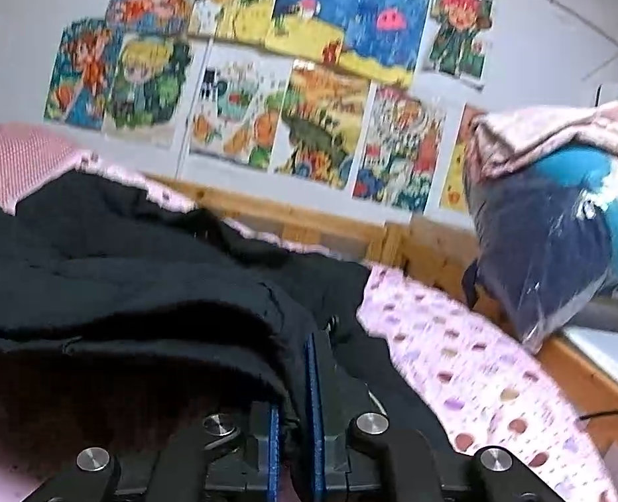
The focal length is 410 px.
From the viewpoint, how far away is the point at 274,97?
1159 millimetres

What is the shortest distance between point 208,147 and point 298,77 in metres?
0.346

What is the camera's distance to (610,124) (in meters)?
0.509

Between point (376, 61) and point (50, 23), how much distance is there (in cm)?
110.1

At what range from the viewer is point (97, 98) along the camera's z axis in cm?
110.4

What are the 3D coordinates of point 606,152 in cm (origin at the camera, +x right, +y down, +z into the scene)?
(46.9, -14.8, 50.4)

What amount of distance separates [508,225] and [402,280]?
21.1cm

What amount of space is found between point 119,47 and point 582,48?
5.514 ft

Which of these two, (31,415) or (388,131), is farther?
(388,131)

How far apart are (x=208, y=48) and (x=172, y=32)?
13.3 cm

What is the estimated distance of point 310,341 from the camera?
0.115 m

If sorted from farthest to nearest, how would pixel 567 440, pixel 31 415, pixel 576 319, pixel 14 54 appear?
pixel 14 54 → pixel 576 319 → pixel 567 440 → pixel 31 415

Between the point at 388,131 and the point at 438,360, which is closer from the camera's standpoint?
the point at 438,360

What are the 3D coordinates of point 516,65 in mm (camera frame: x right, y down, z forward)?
(731, -634, 1189)

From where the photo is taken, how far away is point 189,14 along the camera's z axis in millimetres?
1065

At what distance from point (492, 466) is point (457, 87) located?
1342 millimetres

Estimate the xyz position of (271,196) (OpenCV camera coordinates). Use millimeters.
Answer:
(-114, -165, 1237)

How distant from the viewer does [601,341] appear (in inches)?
19.54

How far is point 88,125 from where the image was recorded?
112.3 centimetres

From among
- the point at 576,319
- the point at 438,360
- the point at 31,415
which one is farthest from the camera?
the point at 576,319

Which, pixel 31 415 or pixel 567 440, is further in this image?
pixel 567 440

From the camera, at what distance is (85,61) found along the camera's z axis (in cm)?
106.7

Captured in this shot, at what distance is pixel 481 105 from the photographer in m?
1.214
